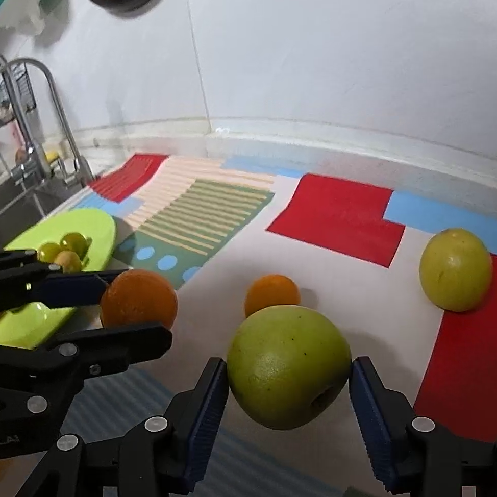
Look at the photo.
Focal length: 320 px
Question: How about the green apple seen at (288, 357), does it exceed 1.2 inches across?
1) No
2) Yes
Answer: 2

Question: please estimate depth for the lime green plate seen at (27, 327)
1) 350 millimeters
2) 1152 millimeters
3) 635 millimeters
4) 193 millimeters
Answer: 4

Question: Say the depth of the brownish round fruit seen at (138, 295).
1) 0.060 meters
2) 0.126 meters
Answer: 2

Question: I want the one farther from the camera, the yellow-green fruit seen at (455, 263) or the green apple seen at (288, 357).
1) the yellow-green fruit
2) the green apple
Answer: 1

